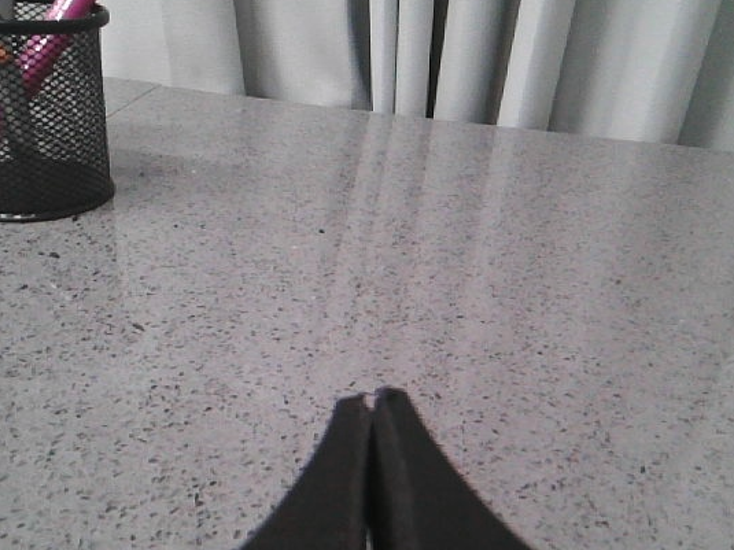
Pick the nearer of the spot at (209, 157) and the bin at (24, 110). the bin at (24, 110)
How much distance separates the camera from the spot at (428, 120)? about 22.7 inches
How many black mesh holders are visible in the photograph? One
how far away is the spot at (8, 506) from the camera in this shot about 7.4 inches
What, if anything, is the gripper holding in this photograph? The gripper is not holding anything.
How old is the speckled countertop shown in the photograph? The photograph cannot tell its age.
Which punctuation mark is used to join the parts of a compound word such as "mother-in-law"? The hyphen
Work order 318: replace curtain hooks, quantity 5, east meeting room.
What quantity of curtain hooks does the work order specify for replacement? 5 curtain hooks
